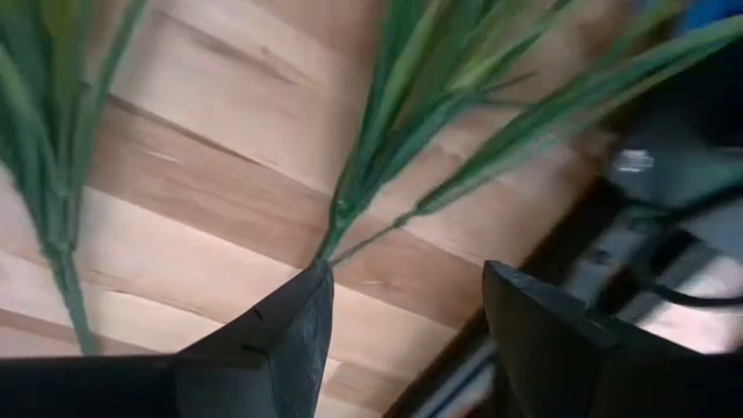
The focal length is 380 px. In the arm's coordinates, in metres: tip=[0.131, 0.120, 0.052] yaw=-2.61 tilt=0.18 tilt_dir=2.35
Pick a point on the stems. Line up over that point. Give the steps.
Stems: at (383, 139)
Spot straight below the gripper: (397, 178)
Offset right in the image ≈ -0.005 m
Offset up in the image ≈ 0.018 m
Image right, in the arm's axes = (cos(yaw), sin(yaw)) = (cos(-2.61), sin(-2.61)) = (-0.862, -0.507)
Image up, in the arm's axes = (-sin(yaw), cos(yaw)) = (0.507, -0.862)
Move = offset right × image right + offset up × image up = -0.005 × (-0.862, -0.507) + 0.018 × (0.507, -0.862) = (0.013, -0.013) m
Goal = tip + move = (0.131, 0.120) + (0.013, -0.013) = (0.144, 0.107) m
Distance to move = √(0.013² + (-0.013)²) = 0.018 m
Already lined up (within 0.02 m)? 0.018 < 0.02, so yes
